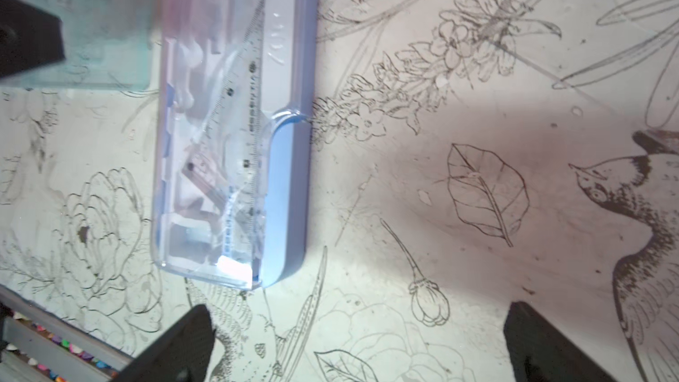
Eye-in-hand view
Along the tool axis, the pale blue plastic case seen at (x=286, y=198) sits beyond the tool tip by 7.2 centimetres.
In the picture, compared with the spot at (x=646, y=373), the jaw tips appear higher.
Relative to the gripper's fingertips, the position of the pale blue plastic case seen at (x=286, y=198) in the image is higher.
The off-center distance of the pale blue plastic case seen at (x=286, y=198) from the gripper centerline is 4.0 centimetres left.
